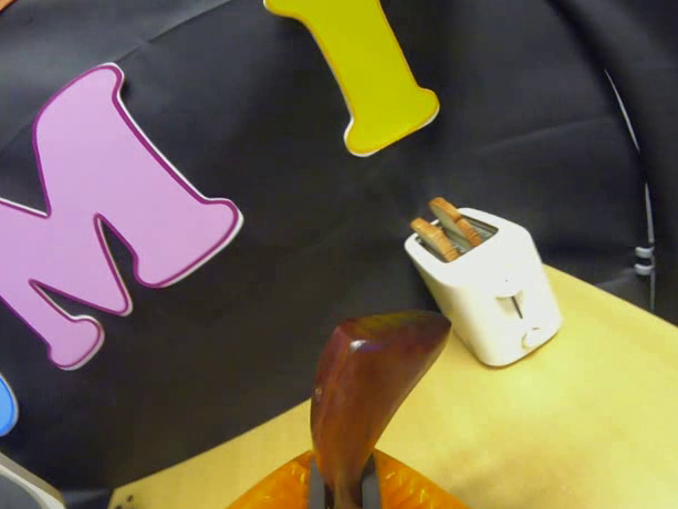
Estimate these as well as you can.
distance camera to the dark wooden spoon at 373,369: 9.0 centimetres.
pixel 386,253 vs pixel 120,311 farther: Pixel 386,253.
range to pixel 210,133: 36.4 centimetres.
